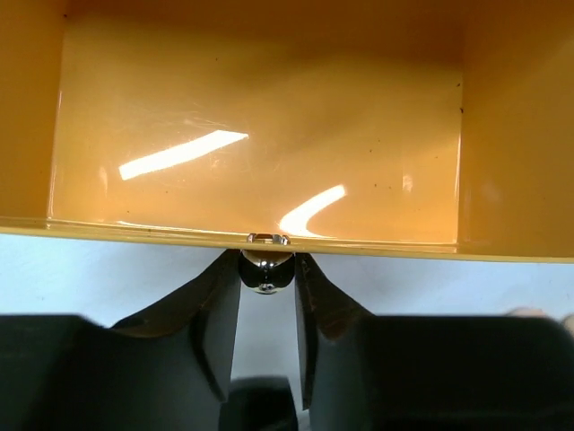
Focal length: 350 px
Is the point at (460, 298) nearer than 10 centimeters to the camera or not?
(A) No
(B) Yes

A

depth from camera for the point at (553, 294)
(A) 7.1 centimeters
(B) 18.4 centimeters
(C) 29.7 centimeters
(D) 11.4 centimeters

C

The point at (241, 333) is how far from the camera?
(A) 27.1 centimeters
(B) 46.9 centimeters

A

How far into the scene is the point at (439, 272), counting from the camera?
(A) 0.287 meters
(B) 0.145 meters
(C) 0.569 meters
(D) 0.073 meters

A

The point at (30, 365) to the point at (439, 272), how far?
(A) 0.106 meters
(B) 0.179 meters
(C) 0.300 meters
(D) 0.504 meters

C

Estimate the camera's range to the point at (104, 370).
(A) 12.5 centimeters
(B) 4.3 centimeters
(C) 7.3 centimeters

B

